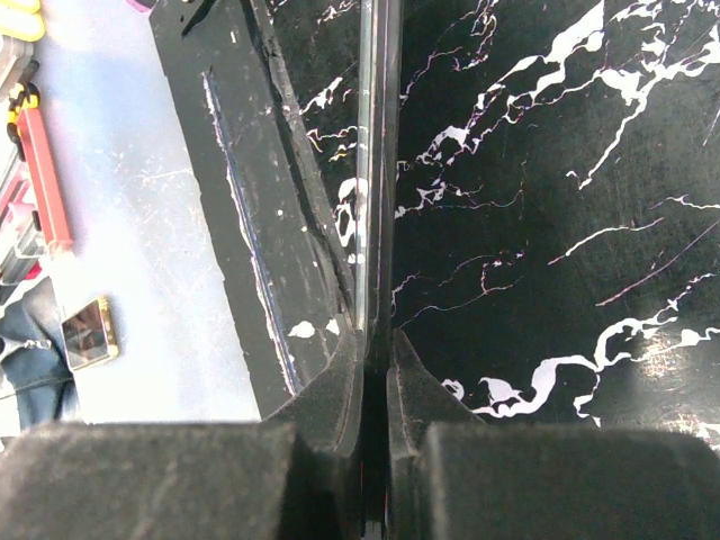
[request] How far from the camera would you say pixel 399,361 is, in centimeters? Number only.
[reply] 11.1
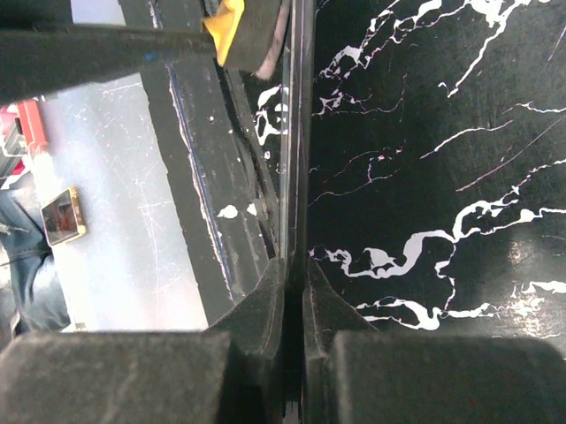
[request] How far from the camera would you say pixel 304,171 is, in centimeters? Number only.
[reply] 10.0
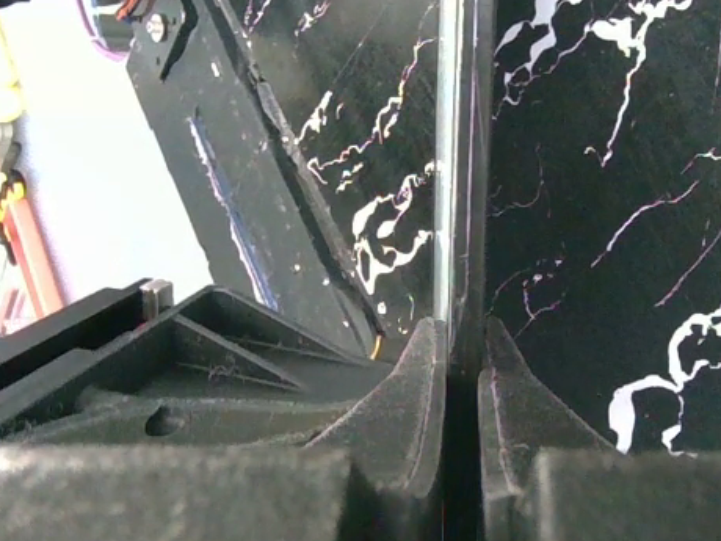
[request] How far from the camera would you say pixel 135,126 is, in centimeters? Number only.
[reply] 57.6
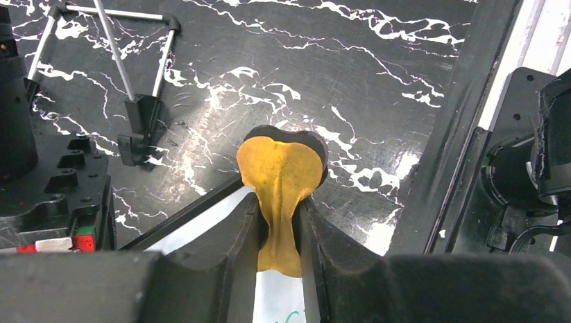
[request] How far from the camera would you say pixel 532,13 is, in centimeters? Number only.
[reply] 29.6
